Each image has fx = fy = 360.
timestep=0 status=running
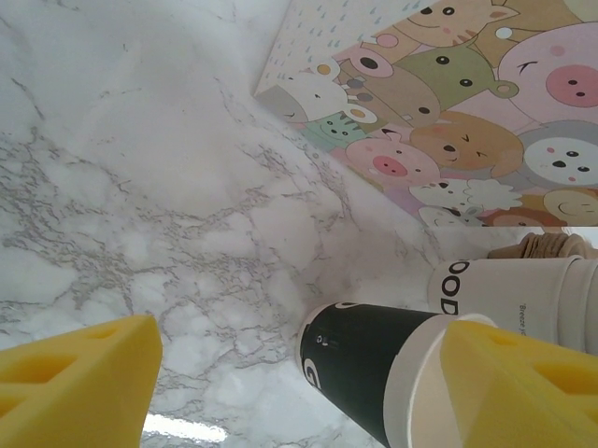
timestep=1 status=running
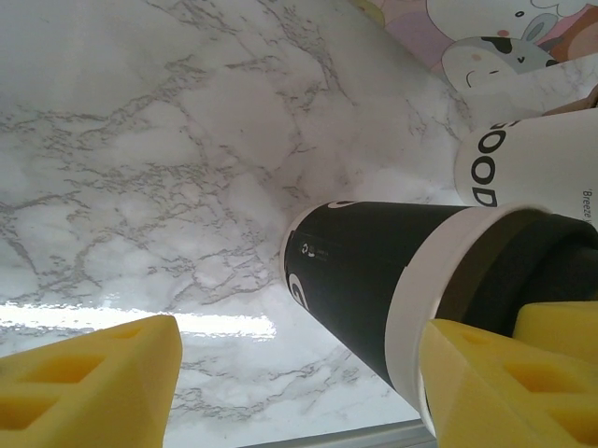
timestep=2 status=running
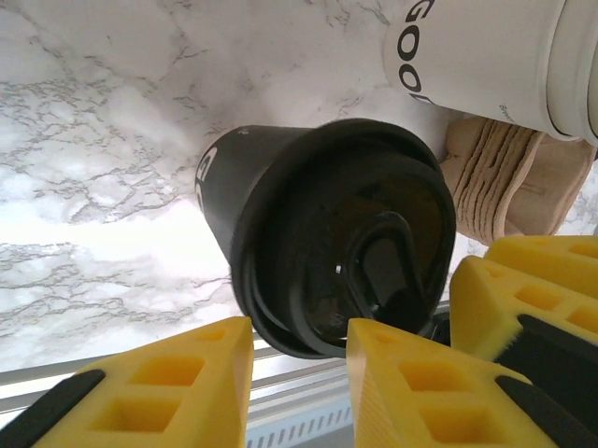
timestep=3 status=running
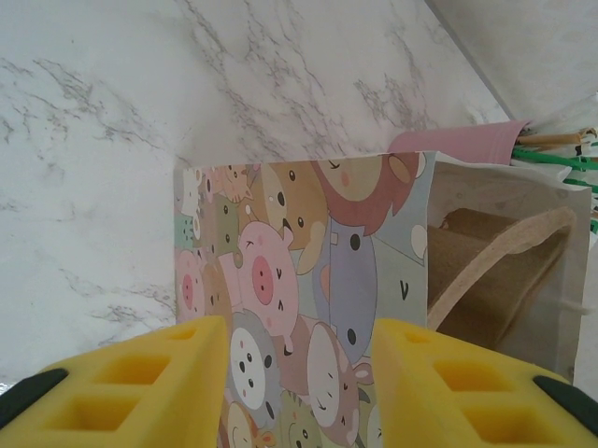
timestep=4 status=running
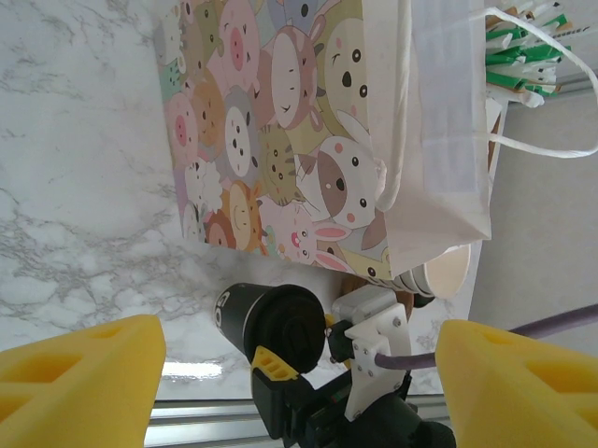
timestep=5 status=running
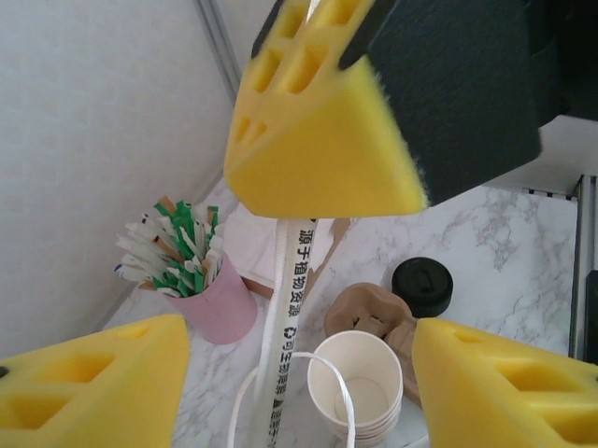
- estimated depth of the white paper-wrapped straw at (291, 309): 99 millimetres.
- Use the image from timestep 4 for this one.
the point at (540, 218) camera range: 799 millimetres.
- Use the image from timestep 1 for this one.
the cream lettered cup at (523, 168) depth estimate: 225 millimetres.
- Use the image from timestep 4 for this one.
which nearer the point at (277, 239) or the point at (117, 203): The point at (277, 239).
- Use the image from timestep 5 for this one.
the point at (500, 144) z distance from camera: 72 millimetres.
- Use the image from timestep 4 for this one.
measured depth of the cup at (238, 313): 336 millimetres.
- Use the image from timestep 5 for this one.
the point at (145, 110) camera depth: 668 millimetres.
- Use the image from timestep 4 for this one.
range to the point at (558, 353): 72 millimetres.
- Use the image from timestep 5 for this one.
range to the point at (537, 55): 72 millimetres.
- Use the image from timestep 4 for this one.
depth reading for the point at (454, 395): 85 millimetres.
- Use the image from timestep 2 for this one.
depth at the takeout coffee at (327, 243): 107 millimetres.
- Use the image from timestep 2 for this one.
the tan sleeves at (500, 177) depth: 232 millimetres.
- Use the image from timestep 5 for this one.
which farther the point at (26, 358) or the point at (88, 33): The point at (88, 33).
